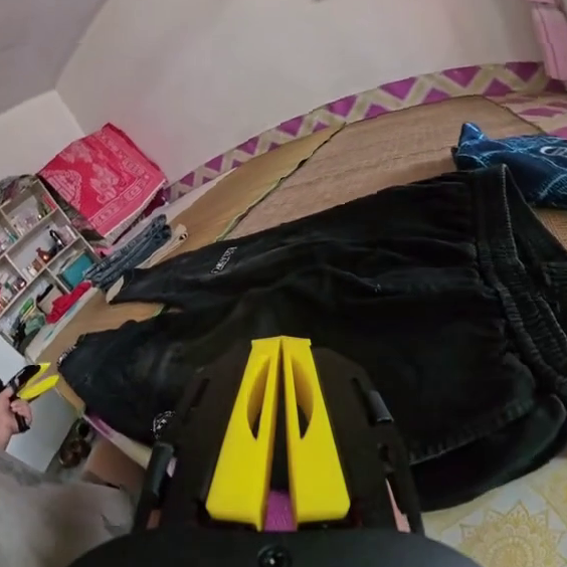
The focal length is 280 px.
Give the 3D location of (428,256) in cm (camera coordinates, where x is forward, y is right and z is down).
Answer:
(37.2, 20.2, -4.3)

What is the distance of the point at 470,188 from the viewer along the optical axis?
0.417m

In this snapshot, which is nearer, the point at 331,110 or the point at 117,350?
the point at 117,350

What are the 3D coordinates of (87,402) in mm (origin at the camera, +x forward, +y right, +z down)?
(506, -439, 243)

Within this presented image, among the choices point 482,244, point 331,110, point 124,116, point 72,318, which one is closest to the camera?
point 482,244

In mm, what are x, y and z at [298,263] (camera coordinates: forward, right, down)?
(499, 25, -35)

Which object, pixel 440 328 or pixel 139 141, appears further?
pixel 139 141

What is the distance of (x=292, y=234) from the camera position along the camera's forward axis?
0.646 meters

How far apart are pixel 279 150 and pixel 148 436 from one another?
7.147 ft

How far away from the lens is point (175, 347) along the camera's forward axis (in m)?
0.519

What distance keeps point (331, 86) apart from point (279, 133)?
58.3 cm

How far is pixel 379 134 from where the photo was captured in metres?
1.284

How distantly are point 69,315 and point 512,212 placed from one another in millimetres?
2145

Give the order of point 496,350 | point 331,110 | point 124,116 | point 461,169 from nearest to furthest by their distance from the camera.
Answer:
1. point 496,350
2. point 461,169
3. point 331,110
4. point 124,116

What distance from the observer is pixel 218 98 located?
2.263 m

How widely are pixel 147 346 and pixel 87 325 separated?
66.3 cm

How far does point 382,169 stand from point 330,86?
1547mm

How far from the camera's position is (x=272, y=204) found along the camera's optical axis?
3.249 feet

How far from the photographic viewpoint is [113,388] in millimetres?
512

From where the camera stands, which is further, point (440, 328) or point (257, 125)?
point (257, 125)

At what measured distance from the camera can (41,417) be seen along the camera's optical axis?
1795 mm

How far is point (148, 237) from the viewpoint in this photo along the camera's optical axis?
1.118 metres

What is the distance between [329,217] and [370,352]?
0.378m
